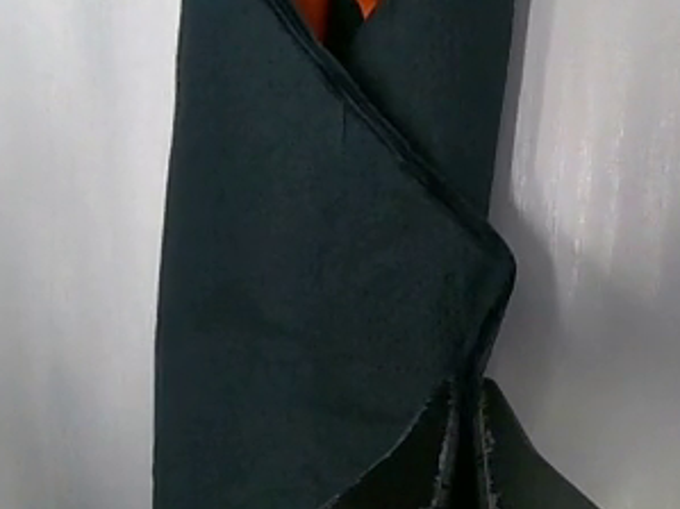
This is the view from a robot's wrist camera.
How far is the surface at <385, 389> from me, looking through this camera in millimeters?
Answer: Somewhere near 158 millimeters.
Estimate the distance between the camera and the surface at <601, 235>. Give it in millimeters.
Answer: About 143 millimeters.
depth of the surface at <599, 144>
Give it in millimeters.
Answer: Close to 142 millimeters.
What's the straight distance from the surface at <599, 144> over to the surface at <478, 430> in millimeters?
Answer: That's roughly 52 millimeters.
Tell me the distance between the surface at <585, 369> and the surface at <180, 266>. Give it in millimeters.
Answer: Approximately 80 millimeters.
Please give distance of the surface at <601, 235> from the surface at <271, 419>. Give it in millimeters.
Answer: Best guess: 72 millimeters.
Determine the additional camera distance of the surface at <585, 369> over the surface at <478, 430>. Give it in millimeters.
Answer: The gap is 25 millimeters.
